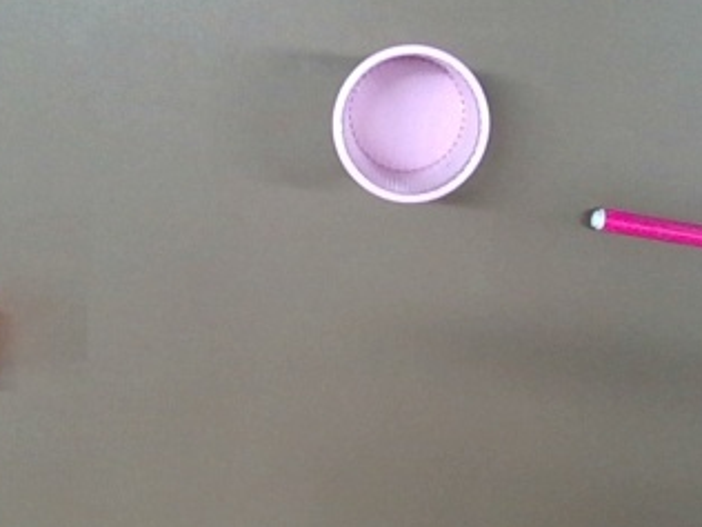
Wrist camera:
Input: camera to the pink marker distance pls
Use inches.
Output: 23.7 in or so.
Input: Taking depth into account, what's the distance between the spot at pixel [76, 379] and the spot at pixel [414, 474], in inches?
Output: Looks like 10.5 in.
